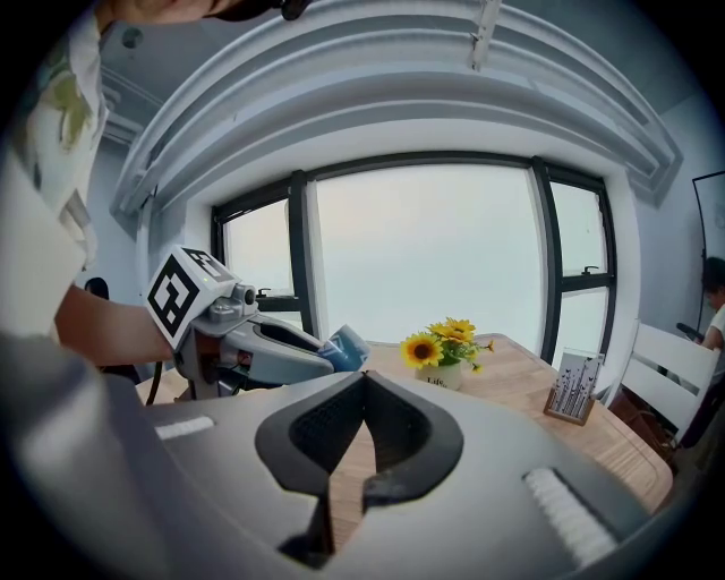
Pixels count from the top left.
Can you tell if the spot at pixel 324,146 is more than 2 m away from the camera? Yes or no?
no
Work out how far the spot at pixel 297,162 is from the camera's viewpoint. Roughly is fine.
0.90 m
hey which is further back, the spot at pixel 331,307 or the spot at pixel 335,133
the spot at pixel 331,307
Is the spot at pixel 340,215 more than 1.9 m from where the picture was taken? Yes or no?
no
